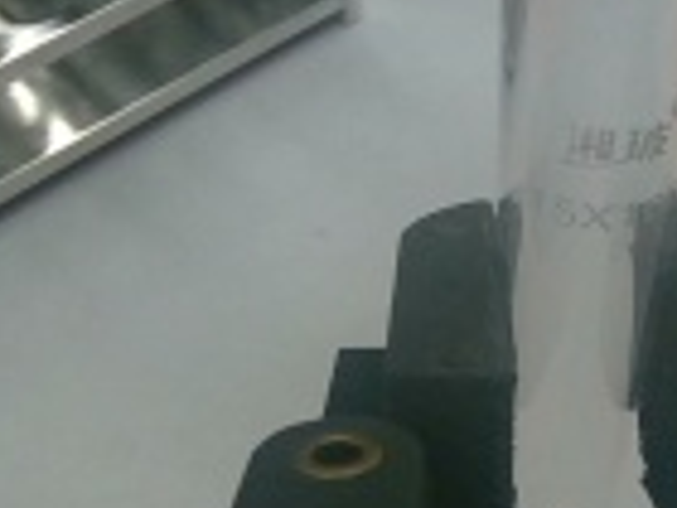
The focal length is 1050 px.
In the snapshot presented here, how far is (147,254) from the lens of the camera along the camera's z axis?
269 millimetres

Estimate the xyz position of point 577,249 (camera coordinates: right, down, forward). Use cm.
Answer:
(1.9, 0.0, 8.1)

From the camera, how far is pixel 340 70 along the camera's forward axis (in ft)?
1.01

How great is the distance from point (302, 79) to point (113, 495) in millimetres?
134

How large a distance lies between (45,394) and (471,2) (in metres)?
0.17

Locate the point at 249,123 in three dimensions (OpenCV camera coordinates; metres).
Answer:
(-0.023, -0.035, 0.296)

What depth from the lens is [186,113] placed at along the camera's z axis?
0.990 ft

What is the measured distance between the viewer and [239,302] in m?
0.26

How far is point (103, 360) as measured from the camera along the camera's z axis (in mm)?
249

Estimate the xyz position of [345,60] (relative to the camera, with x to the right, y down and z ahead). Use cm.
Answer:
(0.3, -5.6, 31.0)

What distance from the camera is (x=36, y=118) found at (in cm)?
27.6

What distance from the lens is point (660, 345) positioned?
0.09 metres

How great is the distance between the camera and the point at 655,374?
0.298ft

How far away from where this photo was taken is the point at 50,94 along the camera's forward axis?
0.28 meters

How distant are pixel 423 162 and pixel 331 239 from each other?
3.5 cm

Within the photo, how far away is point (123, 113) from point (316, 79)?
0.05 m
